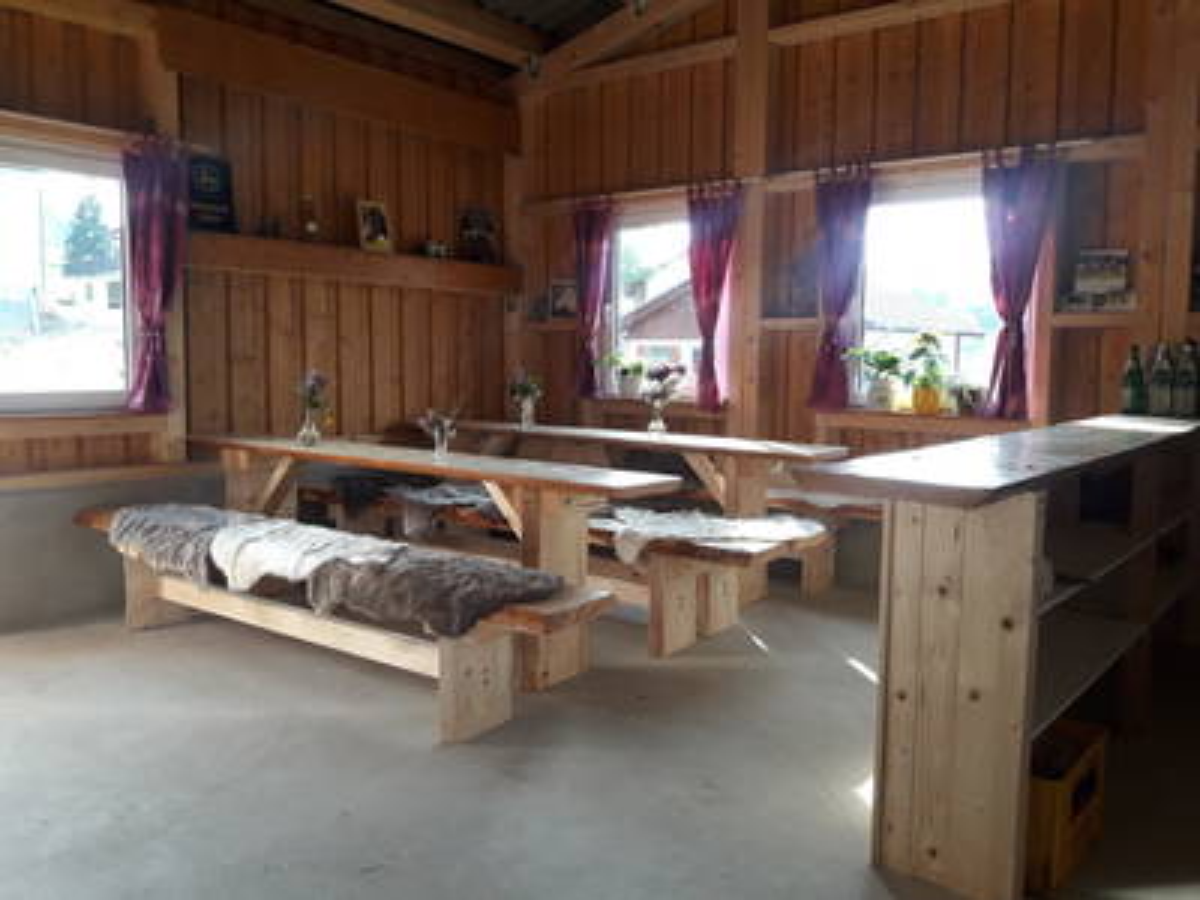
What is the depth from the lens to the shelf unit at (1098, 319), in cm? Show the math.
Edges: (1050, 320), (1135, 319)
Actual span across the line of sight ≈ 36.6 cm
Span in the image = √((1135 − 1050)² + (320 − 319)²) = 85 px
Focal length ≈ 970 px
Depth = focal length × actual span ÷ span in the image = 970 × 36.6 ÷ 85 = 417.7 cm
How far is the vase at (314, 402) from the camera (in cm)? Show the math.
Edges: (316, 369), (310, 445)
Actual span across the line of sight ≈ 33.9 cm
Span in the image = √((316 − 310)² + (445 − 369)²) = 76 px
Depth = focal length × actual span ÷ span in the image = 970 × 33.9 ÷ 76 = 432.7 cm
